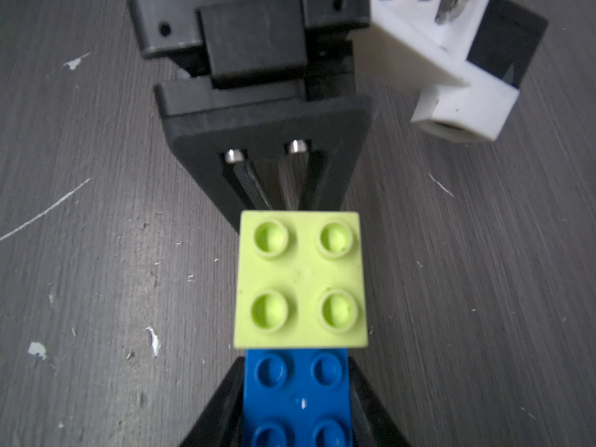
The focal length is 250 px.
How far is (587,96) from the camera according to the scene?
227 mm

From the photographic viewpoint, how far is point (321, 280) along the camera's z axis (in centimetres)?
6.8

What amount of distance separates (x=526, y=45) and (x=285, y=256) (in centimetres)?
12.6

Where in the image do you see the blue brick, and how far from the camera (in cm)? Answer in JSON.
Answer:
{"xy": [296, 399], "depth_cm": 7.0}

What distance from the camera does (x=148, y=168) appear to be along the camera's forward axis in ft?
0.573

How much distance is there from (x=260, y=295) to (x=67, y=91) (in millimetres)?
231

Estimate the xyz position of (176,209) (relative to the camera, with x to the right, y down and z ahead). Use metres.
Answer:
(-0.080, -0.009, 0.168)

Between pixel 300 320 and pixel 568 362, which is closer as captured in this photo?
pixel 300 320

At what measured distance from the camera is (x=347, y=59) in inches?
3.40

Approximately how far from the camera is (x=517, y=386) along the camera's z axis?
150 millimetres

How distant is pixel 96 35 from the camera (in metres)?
0.206

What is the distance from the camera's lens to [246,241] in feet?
0.227

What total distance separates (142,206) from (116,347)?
7.9 centimetres

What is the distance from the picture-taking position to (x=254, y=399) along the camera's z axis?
0.228 ft

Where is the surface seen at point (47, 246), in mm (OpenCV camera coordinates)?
(-154, 13, 155)

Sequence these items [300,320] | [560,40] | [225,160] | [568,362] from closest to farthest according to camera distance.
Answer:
[300,320], [225,160], [568,362], [560,40]

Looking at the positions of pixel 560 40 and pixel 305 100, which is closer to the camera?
pixel 305 100

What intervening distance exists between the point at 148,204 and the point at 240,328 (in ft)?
0.447
